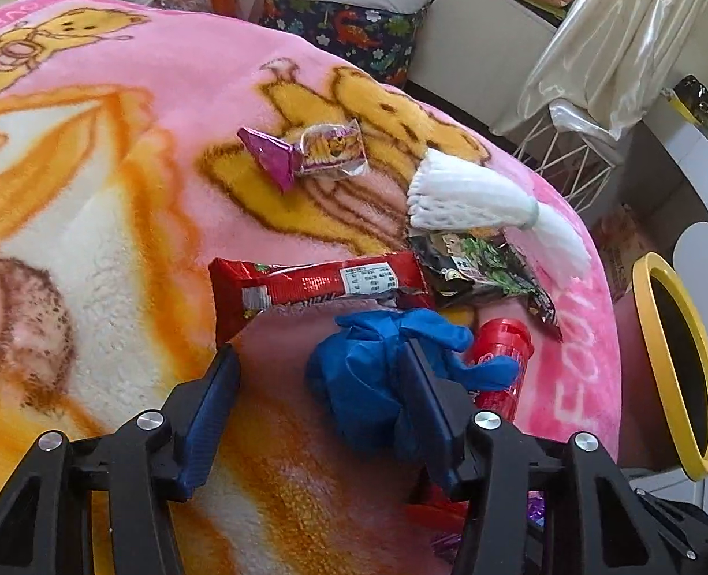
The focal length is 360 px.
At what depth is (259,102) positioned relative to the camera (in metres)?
0.187

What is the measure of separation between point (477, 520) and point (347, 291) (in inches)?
3.43

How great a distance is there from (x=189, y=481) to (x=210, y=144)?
0.150 m

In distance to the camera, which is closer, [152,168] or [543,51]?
[152,168]

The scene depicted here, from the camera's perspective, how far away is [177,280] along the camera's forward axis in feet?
0.400

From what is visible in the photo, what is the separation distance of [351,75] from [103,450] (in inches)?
11.50

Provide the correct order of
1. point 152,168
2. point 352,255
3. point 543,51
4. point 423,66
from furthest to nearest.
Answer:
point 423,66
point 543,51
point 352,255
point 152,168

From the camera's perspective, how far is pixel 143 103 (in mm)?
173

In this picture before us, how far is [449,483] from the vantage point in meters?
0.070

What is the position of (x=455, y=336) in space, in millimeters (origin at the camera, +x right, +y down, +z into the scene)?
(37, 18, 125)

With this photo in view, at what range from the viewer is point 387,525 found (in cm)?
10.8

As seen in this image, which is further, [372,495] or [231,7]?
[231,7]

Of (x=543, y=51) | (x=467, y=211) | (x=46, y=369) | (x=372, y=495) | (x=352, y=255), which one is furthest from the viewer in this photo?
(x=543, y=51)

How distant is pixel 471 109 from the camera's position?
1.303 meters

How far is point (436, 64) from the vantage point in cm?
120.9

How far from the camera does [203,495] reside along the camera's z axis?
87mm

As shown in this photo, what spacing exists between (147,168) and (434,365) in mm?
144

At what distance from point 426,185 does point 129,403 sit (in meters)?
0.177

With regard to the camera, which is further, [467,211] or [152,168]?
[467,211]

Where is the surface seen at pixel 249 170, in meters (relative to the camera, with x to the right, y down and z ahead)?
(-0.050, -0.057, 0.161)

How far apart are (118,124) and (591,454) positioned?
25.3 cm

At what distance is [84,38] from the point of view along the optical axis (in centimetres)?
19.9

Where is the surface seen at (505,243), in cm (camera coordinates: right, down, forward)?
(9.9, -2.7, 21.5)
